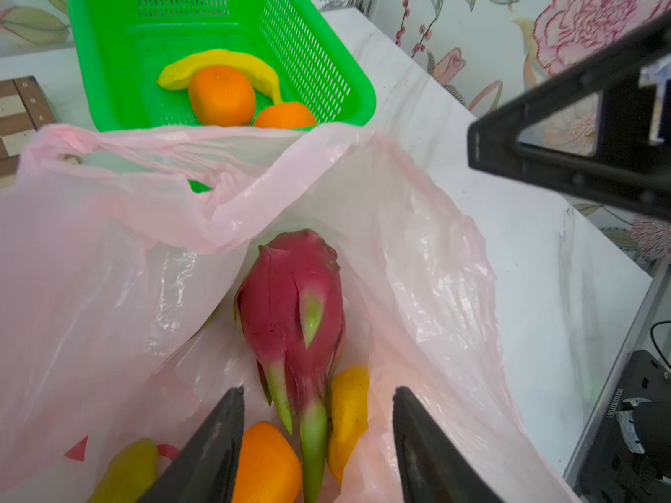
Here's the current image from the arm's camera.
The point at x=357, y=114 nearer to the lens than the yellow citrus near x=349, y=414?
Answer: No
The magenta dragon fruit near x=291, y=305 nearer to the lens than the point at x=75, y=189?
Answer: No
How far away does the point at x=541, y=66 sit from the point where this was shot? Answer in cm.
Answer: 48.7 centimetres
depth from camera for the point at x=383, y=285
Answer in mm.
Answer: 201 millimetres
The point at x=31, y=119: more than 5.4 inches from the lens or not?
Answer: Yes
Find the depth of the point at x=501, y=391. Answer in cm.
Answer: 17.2 centimetres
